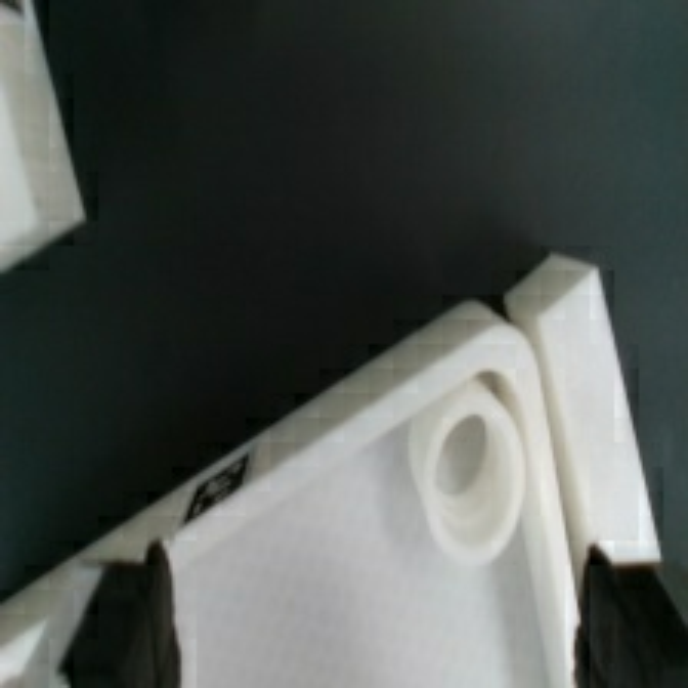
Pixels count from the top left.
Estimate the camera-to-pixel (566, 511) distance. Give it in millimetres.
169 mm
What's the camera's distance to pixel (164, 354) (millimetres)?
178 mm
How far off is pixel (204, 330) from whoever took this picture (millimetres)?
178 mm
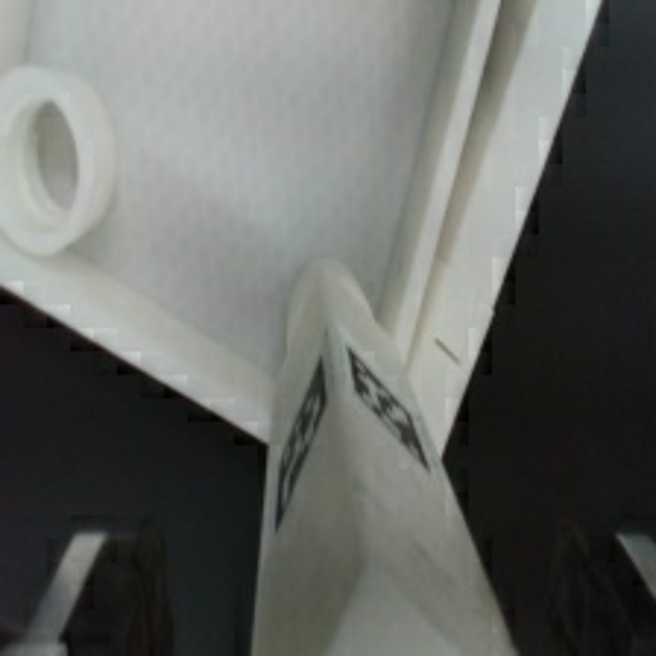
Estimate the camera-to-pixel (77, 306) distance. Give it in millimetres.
155 mm
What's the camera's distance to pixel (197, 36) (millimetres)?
171 mm
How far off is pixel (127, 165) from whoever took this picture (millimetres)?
175 mm
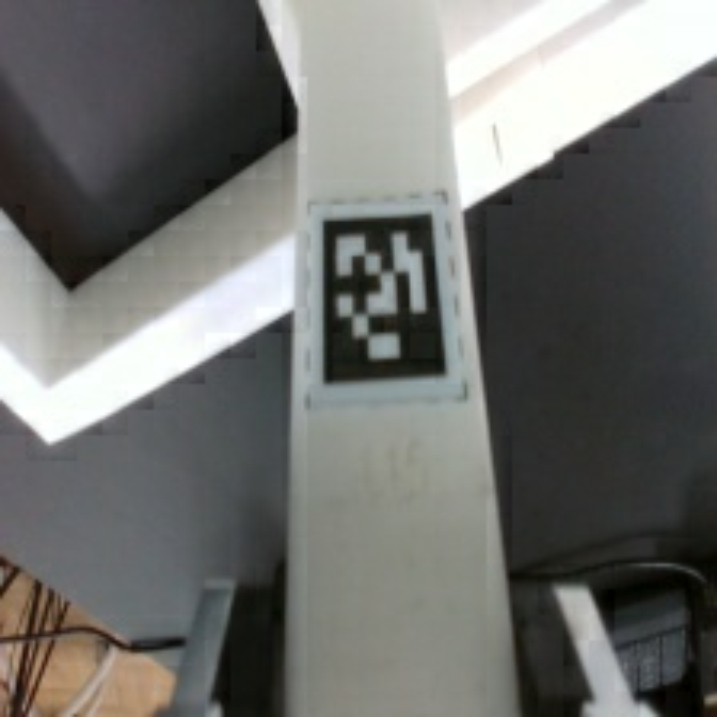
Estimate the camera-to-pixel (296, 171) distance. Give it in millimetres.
185 mm
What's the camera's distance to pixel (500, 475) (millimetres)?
324 mm
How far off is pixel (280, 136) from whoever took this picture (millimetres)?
193 mm
